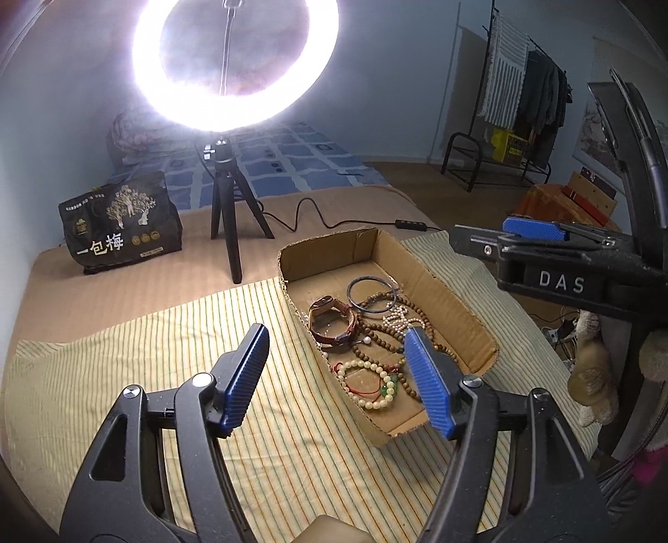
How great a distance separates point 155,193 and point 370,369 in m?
0.41

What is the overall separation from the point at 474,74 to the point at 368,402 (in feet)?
8.12

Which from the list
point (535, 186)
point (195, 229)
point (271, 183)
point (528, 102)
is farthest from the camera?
point (528, 102)

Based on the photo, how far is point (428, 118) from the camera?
173.0 centimetres

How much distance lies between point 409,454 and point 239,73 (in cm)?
46.5

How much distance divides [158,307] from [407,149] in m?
2.04

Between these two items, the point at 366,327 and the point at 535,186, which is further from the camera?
the point at 535,186

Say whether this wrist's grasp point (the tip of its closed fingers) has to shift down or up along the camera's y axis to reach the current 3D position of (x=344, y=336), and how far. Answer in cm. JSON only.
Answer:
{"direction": "down", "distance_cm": 4.7}

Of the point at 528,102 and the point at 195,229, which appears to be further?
the point at 528,102

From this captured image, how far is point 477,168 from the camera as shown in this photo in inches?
59.30

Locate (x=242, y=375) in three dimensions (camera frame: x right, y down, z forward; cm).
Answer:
(-3.3, 3.9, 8.1)

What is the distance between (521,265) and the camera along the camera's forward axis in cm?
9.2

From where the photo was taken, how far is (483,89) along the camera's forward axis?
1.35 meters

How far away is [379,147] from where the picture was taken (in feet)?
5.90

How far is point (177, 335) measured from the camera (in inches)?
10.94

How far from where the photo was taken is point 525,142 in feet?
5.31

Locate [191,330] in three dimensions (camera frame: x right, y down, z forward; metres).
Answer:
(-0.185, 0.085, 0.287)

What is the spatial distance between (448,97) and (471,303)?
2.04 m

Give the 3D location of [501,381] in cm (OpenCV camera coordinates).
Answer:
(22.2, 15.7, 26.5)

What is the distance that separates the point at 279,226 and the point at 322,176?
30.8 cm

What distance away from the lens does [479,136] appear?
194.3cm

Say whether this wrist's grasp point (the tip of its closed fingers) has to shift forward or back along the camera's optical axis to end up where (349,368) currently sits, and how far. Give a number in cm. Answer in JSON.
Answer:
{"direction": "forward", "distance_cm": 14.3}

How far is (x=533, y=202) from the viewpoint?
1.21 metres

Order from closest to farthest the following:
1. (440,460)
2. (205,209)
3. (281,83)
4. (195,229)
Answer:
(440,460) < (281,83) < (195,229) < (205,209)

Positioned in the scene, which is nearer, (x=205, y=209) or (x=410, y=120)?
(x=205, y=209)

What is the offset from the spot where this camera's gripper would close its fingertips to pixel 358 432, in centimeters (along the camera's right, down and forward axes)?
(2.5, 13.6, 9.1)

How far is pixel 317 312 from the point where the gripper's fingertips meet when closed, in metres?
0.18
